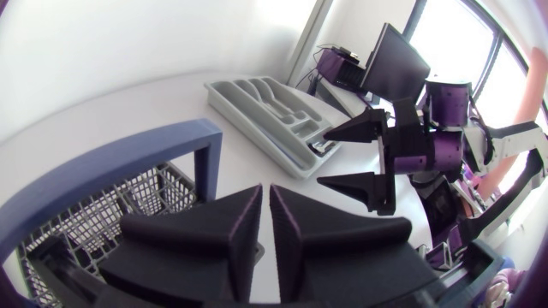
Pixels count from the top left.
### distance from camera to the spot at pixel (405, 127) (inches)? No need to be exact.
Approximately 6 in

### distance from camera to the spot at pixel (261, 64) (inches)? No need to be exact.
Approximately 40 in

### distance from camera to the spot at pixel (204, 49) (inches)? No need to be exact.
Approximately 25 in

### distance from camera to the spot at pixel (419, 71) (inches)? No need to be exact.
Approximately 41 in

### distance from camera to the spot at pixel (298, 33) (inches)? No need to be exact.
Approximately 44 in

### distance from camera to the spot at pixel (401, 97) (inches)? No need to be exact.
Approximately 46 in

